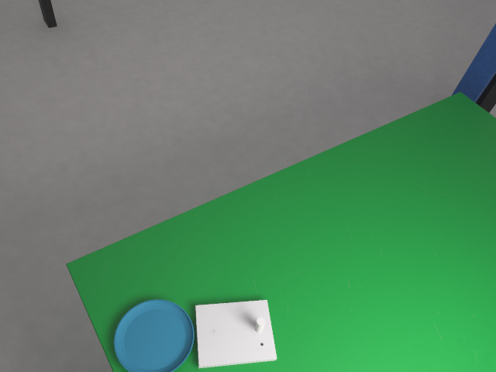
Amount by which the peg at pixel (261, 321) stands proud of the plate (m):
0.05
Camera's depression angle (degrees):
50
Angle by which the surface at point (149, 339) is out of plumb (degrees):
90
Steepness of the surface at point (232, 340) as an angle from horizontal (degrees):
0
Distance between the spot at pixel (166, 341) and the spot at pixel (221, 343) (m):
0.13
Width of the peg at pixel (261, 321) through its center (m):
0.02
